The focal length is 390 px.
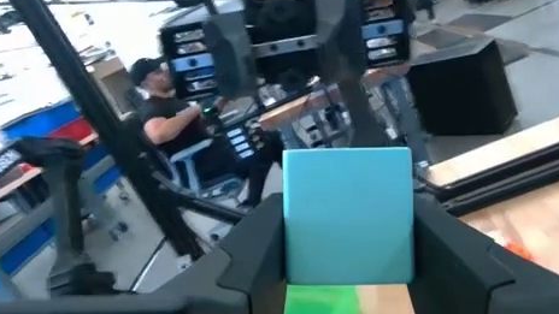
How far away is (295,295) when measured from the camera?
0.586 metres

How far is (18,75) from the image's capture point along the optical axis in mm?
4420

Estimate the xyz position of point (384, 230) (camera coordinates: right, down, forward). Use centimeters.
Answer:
(2.4, 1.7, 8.7)

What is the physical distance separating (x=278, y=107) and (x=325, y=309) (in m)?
1.430

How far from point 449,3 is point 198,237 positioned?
624.3 cm

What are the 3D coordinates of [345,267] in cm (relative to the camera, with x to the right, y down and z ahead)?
(1.5, 2.5, 8.8)

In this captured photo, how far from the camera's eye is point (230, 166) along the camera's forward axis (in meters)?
2.131

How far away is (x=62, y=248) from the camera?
0.733 meters

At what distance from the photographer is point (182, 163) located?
2.094 metres

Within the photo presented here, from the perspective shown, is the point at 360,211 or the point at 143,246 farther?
the point at 143,246

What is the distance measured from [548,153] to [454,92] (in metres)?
1.892

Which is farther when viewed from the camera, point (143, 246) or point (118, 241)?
point (118, 241)

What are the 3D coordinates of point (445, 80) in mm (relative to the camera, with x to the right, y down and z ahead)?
(1034, -481, 2325)

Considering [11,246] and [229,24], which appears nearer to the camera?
[229,24]

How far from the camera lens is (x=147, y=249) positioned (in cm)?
330.4

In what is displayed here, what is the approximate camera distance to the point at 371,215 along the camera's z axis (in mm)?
87

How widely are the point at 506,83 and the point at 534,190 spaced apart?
201.8 centimetres

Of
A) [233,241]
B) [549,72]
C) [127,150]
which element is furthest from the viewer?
[549,72]

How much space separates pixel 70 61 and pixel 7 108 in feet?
14.764

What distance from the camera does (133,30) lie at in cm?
479.1

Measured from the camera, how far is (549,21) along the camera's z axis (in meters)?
3.677

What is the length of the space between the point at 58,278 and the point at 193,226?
0.257 metres

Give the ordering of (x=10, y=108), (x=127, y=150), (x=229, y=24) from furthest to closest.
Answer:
(x=10, y=108)
(x=127, y=150)
(x=229, y=24)
